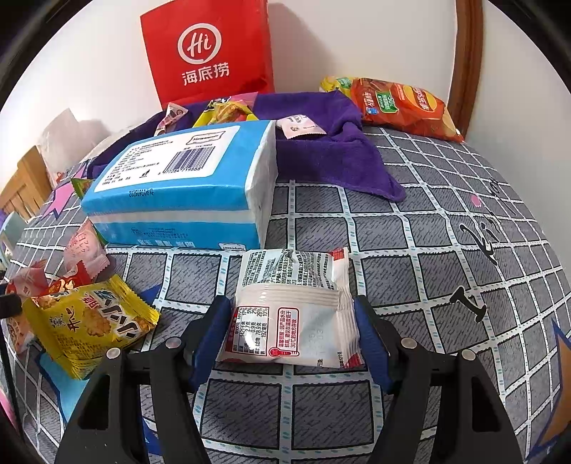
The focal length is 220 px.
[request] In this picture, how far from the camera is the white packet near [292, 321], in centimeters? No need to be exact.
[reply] 10cm
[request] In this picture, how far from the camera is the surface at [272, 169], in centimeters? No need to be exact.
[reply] 16cm
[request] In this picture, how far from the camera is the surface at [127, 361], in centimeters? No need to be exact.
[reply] 6cm
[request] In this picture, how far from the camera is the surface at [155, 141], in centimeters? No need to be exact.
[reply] 15cm
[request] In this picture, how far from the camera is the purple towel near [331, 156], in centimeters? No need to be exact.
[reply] 17cm
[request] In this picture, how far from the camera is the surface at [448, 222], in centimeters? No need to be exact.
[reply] 15cm
